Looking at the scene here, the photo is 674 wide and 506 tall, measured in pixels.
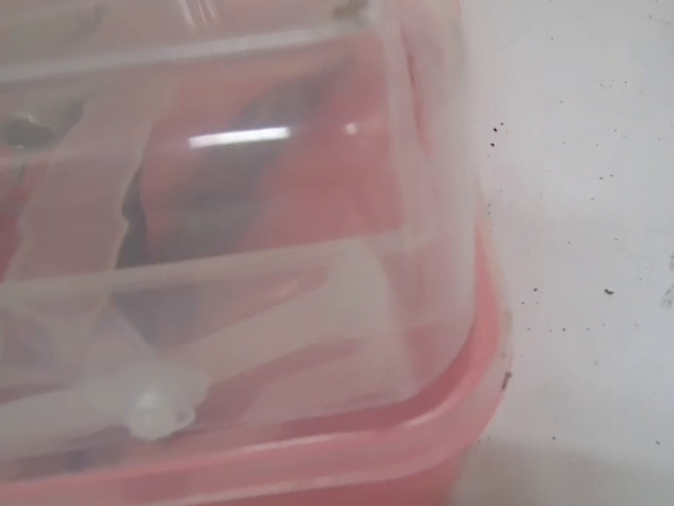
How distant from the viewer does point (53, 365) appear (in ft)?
0.270

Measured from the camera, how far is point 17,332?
0.081 metres

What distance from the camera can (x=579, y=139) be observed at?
219mm

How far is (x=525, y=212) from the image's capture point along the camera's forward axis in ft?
0.655

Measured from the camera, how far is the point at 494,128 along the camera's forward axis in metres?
0.232

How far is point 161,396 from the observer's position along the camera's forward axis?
3.17 inches

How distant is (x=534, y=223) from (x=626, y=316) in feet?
0.162

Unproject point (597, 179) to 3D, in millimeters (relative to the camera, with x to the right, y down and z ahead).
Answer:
(108, -28, 203)

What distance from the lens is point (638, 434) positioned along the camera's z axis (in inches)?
5.48

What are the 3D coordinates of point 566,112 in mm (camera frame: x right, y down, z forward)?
(107, -60, 231)

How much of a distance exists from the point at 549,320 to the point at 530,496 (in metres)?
0.057

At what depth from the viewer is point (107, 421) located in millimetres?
84

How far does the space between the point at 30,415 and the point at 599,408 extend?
14.2 cm

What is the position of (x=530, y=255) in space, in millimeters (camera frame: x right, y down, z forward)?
(73, 1, 186)

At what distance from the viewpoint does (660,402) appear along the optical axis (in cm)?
14.4
